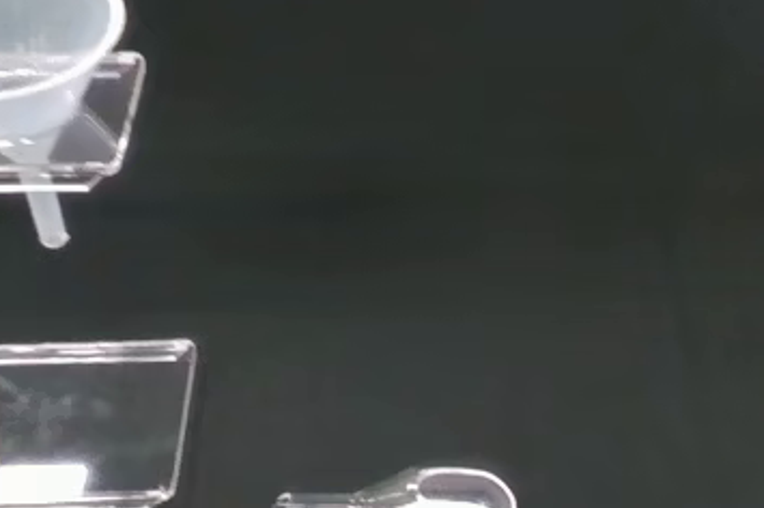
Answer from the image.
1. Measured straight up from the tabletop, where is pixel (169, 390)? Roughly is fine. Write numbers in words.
Zero centimetres.
